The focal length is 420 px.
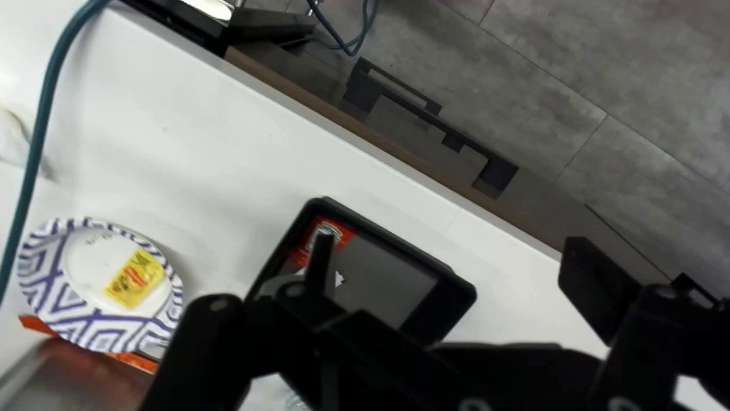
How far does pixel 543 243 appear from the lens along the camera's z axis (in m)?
0.425

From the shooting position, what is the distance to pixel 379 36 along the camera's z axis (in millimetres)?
1139

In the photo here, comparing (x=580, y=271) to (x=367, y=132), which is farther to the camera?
(x=367, y=132)

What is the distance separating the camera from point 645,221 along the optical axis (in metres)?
1.331

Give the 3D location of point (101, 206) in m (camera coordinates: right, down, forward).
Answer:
(-0.245, 0.001, 0.392)

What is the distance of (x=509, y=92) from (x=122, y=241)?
106.9 centimetres

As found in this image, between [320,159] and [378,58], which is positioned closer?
[320,159]

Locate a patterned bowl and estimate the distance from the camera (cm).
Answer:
(49, 282), 39.9 cm

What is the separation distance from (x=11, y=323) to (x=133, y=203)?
0.695 feet

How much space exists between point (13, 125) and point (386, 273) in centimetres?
34.9

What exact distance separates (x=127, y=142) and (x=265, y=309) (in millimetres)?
322

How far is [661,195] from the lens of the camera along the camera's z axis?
1.294m

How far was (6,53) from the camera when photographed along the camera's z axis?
1.117 ft

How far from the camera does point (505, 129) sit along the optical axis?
1.228m

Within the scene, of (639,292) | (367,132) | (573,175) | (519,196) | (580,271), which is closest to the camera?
(639,292)

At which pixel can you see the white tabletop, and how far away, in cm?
(226, 153), 37.1 cm

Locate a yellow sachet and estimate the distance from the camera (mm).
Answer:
(134,278), 413 mm

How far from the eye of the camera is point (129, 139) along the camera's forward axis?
36.6 cm

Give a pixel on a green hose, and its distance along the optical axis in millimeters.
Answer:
[45,102], 339 millimeters

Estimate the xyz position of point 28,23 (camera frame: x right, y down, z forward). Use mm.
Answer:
(-263, -142, 331)

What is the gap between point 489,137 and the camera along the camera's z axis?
4.065ft
